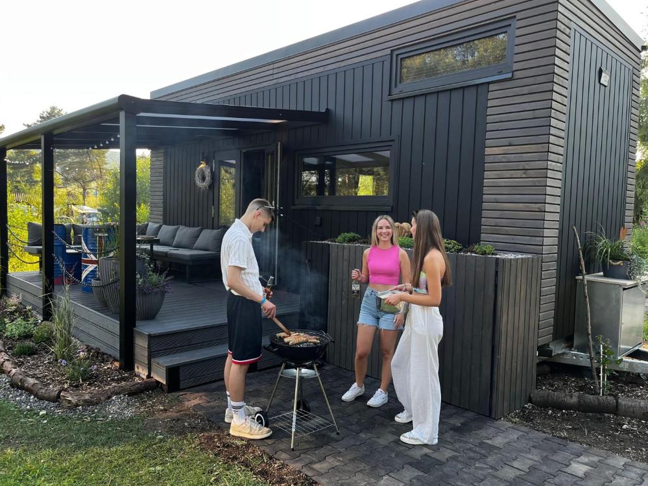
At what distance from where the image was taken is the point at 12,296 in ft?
25.4

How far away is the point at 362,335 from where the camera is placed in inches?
157

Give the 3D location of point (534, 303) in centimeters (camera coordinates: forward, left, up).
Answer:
(417, -180, -51)

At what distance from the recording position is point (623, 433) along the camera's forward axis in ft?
12.1

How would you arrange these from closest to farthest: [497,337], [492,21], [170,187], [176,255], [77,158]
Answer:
1. [497,337]
2. [492,21]
3. [176,255]
4. [170,187]
5. [77,158]

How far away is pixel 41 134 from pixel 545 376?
650 centimetres

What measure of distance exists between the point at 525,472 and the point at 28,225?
8960 millimetres

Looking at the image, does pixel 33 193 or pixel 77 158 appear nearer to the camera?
pixel 33 193

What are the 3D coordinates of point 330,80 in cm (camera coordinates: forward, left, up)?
(647, -9, 215)

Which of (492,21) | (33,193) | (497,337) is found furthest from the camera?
(33,193)

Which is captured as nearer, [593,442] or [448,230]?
[593,442]

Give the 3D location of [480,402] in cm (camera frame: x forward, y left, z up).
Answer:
(388, -124, -126)

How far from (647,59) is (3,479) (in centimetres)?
1823

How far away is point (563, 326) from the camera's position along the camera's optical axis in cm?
518

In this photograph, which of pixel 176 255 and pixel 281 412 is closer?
pixel 281 412

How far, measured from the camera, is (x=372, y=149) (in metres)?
5.94

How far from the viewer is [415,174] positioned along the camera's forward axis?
5413 millimetres

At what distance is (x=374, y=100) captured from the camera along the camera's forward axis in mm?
5876

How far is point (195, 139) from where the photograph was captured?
853 cm

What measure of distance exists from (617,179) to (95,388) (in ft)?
20.4

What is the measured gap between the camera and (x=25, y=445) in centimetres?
321

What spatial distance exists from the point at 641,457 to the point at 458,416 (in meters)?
1.21

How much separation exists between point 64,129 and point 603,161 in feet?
20.7
